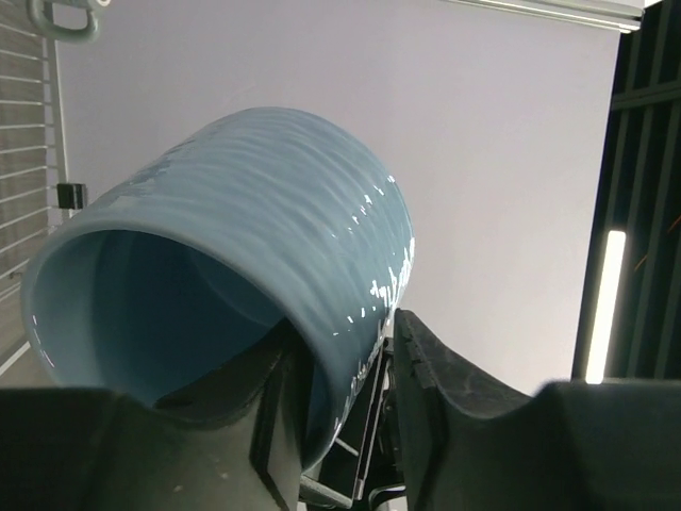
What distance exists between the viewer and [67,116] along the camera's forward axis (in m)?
0.669

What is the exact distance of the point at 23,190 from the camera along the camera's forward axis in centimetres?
58.9

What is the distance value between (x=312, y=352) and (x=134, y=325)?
0.251 ft

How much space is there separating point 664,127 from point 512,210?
103.65 inches

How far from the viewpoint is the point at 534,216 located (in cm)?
81.7

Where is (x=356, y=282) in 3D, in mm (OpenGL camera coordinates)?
(4, -7, -119)

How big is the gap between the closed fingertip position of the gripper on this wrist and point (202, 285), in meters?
0.064

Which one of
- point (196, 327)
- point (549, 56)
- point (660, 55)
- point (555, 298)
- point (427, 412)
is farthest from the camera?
point (660, 55)

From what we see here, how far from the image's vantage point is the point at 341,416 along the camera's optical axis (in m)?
0.117

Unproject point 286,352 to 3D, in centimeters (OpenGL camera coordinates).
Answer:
(-1.2, -2.2, -10.2)

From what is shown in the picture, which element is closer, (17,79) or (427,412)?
(427,412)

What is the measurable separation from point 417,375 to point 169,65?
0.713m

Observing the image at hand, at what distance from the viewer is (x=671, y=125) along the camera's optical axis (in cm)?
258.4

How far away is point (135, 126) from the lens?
2.249 ft

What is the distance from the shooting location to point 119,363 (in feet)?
0.468

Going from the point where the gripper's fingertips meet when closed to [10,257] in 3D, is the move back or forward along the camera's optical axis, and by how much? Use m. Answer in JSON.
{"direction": "forward", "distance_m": 0.416}

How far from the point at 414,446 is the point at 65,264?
9.7cm

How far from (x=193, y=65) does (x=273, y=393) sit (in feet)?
2.320

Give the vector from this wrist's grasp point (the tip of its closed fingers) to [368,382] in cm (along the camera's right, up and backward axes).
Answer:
(1.1, -4.7, -8.8)

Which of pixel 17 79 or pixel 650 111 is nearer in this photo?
pixel 17 79

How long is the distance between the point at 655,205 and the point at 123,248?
3.316 metres

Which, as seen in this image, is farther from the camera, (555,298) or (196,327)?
(555,298)

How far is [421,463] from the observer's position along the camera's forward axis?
0.219 ft

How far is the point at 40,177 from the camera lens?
635 millimetres

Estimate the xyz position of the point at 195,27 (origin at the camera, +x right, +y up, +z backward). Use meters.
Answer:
(-0.210, 0.331, -0.675)

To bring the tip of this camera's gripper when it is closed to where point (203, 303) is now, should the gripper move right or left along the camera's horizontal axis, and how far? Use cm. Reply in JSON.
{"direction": "left", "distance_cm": 5.6}

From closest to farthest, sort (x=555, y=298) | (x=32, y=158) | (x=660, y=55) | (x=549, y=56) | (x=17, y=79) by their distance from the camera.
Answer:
(x=17, y=79) → (x=32, y=158) → (x=549, y=56) → (x=555, y=298) → (x=660, y=55)
